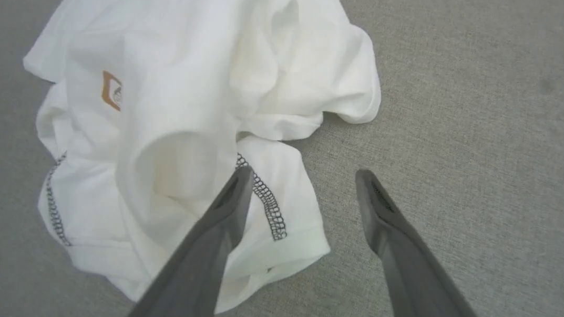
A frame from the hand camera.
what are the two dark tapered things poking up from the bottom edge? The gripper's fingers
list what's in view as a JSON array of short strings ["white garment", "gripper fingers", "grey surface"]
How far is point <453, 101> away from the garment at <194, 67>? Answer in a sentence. The distance from point <453, 101> to the garment at <194, 67> is 180 millimeters.
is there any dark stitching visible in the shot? Yes, dark stitching is visible.
